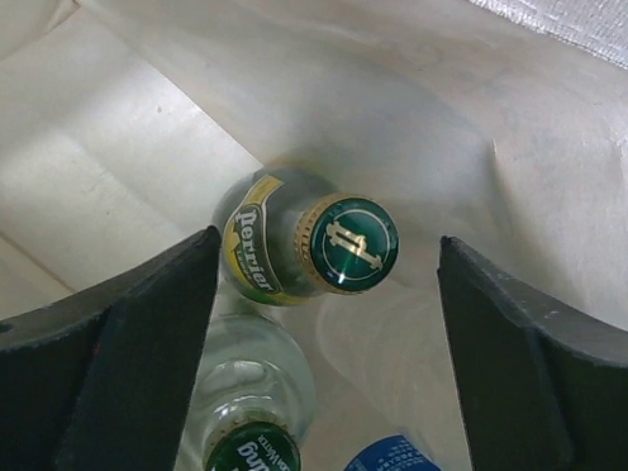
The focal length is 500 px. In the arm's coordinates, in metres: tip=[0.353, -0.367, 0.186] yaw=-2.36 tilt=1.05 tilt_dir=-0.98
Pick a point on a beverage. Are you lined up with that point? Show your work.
Beverage: pixel (252, 407)
Spot straight below the gripper: (328, 244)
Gap right in the picture ≈ -0.018 m
Gap up in the picture ≈ -0.050 m
Picture right, in the arm's axes = (cos(yaw), sin(yaw)) = (cos(-2.36), sin(-2.36)) = (-0.710, -0.704)
Picture up, in the arm's axes = (-sin(yaw), cos(yaw)) = (0.704, -0.710)
Move = gap right × picture right + gap up × picture up = -0.018 × (-0.710, -0.704) + (-0.050) × (0.704, -0.710) = (-0.022, 0.048) m
Goal = tip + move = (0.353, -0.367) + (-0.022, 0.048) = (0.331, -0.319) m
Distance to move = √((-0.022)² + 0.048²) = 0.053 m
Lined up (within 0.02 m)? 0.053 ≥ 0.02, so no
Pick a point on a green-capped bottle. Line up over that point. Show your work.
Green-capped bottle: pixel (303, 239)
Spot straight below the gripper: (328, 244)
Gap right in the picture ≈ -0.011 m
Gap up in the picture ≈ 0.001 m
Picture right, in the arm's axes = (cos(yaw), sin(yaw)) = (cos(-2.36), sin(-2.36)) = (-0.710, -0.704)
Picture up, in the arm's axes = (-sin(yaw), cos(yaw)) = (0.704, -0.710)
Move = gap right × picture right + gap up × picture up = -0.011 × (-0.710, -0.704) + 0.001 × (0.704, -0.710) = (0.009, 0.007) m
Goal = tip + move = (0.353, -0.367) + (0.009, 0.007) = (0.362, -0.360) m
Distance to move = √(0.009² + 0.007²) = 0.011 m
Lined up already (within 0.02 m)? 0.011 < 0.02, so yes
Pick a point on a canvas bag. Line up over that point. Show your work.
Canvas bag: pixel (156, 39)
Spot straight below the gripper: (328, 244)
Gap right in the picture ≈ -0.062 m
Gap up in the picture ≈ 0.107 m
Picture right, in the arm's axes = (cos(yaw), sin(yaw)) = (cos(-2.36), sin(-2.36)) = (-0.710, -0.704)
Picture up, in the arm's axes = (-sin(yaw), cos(yaw)) = (0.704, -0.710)
Move = gap right × picture right + gap up × picture up = -0.062 × (-0.710, -0.704) + 0.107 × (0.704, -0.710) = (0.119, -0.032) m
Goal = tip + move = (0.353, -0.367) + (0.119, -0.032) = (0.472, -0.399) m
Distance to move = √(0.119² + (-0.032)²) = 0.123 m
Lined up already (within 0.02 m)? 0.123 ≥ 0.02, so no
